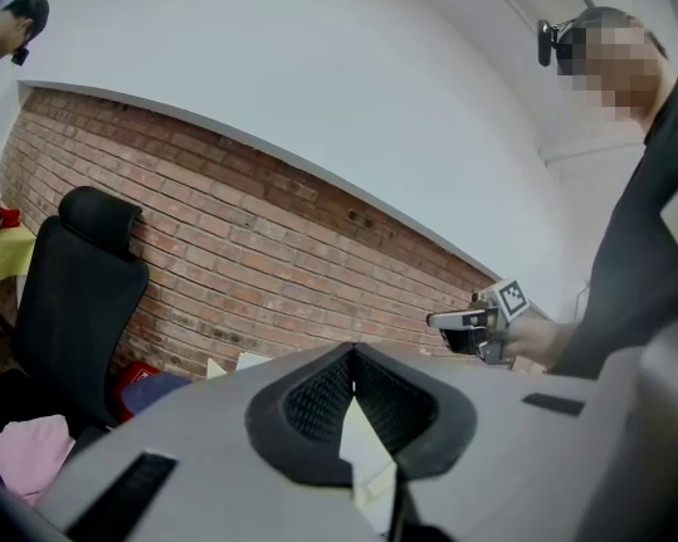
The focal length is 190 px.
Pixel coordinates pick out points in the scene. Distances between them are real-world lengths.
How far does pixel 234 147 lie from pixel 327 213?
421mm

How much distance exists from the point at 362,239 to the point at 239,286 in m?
0.496

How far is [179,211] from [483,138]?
145.0 cm

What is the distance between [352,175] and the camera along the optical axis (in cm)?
55.3

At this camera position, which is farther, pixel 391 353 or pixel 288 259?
pixel 288 259

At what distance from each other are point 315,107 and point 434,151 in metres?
0.498

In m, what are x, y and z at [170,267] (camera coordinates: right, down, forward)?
(-0.585, -0.001, 0.543)

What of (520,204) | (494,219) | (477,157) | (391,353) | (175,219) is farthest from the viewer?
(520,204)

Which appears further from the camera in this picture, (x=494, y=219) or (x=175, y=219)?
(x=494, y=219)

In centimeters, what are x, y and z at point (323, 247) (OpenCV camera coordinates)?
(-5.7, -8.9, 70.8)

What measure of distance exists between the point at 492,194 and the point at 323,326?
1.078 metres

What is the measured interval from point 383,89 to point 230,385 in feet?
2.909

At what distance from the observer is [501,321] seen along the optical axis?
10.63 inches

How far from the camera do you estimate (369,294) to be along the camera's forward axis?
795 millimetres

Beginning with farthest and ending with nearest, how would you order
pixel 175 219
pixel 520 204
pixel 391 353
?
pixel 520 204, pixel 175 219, pixel 391 353

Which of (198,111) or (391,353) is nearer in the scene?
(391,353)

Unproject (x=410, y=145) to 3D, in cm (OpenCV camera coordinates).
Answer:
(26.9, -47.1, 59.6)

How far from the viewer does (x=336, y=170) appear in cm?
53.5

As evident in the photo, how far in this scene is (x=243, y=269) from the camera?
2.060 ft

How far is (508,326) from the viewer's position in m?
0.266

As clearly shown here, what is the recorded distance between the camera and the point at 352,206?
0.720 metres

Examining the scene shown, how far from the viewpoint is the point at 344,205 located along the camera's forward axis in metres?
0.708

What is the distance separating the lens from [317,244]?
2.293ft
